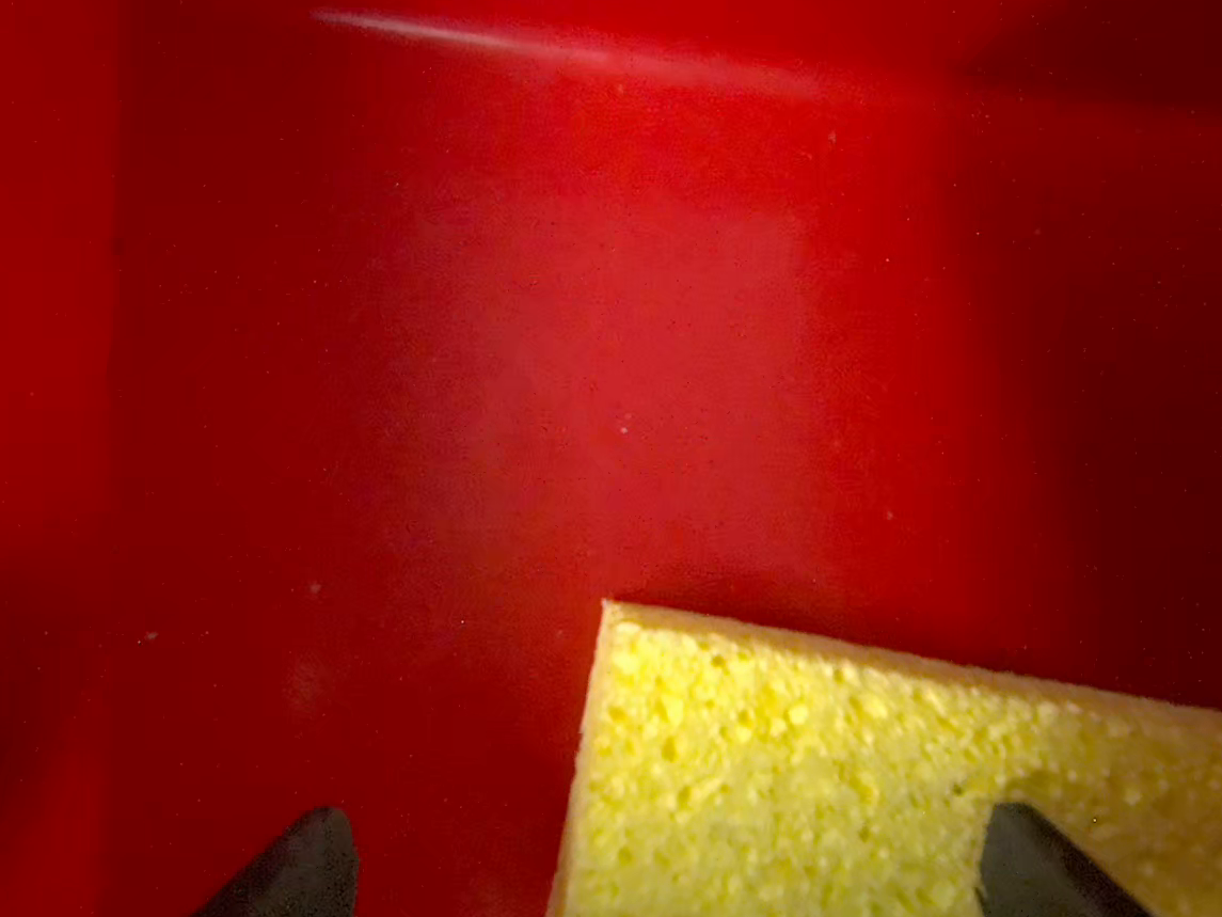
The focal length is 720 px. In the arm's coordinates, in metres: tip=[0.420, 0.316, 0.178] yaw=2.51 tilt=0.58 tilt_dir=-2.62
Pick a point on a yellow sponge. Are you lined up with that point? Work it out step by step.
Yellow sponge: at (794, 770)
Spot straight below the gripper: (675, 837)
Error right in the picture: about 0.017 m
Error up in the picture: about 0.007 m
Picture right, in the arm's axes = (cos(yaw), sin(yaw)) = (cos(2.51), sin(2.51)) = (-0.807, 0.590)
Picture up, in the arm's axes = (-sin(yaw), cos(yaw)) = (-0.590, -0.807)
Move = error right * picture right + error up * picture up = 0.017 * (-0.807, 0.590) + 0.007 * (-0.590, -0.807) = (-0.018, 0.004) m
New position = tip + move = (0.420, 0.316) + (-0.018, 0.004) = (0.402, 0.320) m
Length of the move = sqrt((-0.018)^2 + 0.004^2) = 0.018 m
Lined up (within 0.02 m)? 0.018 < 0.02, so yes
